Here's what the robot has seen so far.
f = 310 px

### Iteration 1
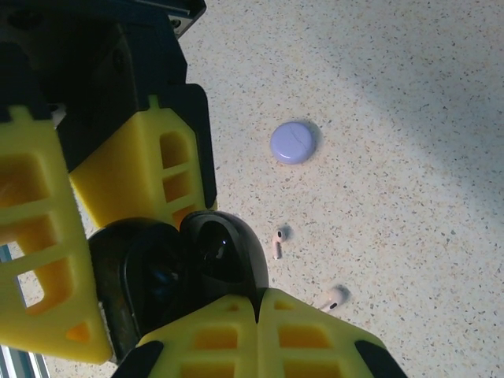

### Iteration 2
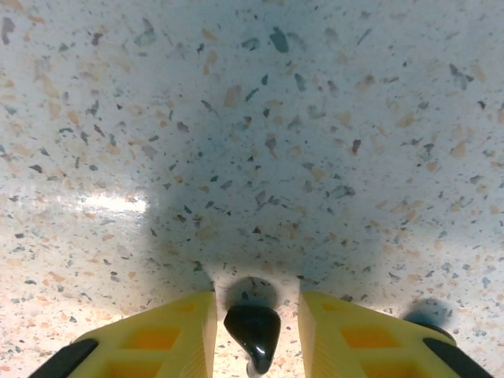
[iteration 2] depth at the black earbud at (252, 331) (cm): 8.7
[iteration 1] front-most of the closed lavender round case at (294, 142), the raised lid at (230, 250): raised lid
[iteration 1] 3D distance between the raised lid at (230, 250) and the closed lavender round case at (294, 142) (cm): 26.8
